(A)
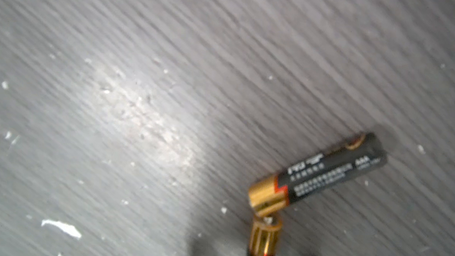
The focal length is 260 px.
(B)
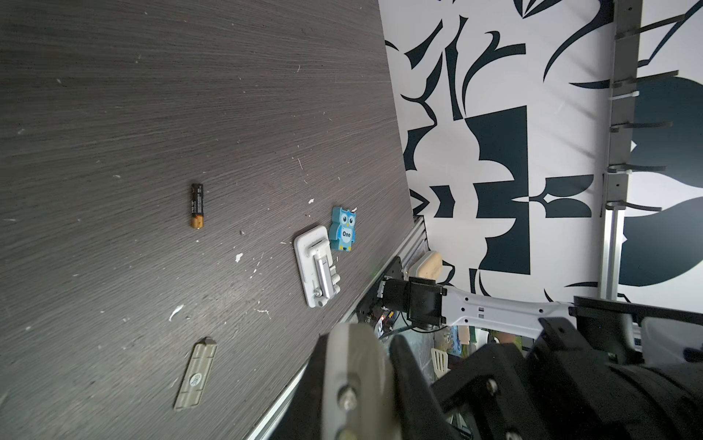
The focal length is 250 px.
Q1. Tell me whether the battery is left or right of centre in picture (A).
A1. right

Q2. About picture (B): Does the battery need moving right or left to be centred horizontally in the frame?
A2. right

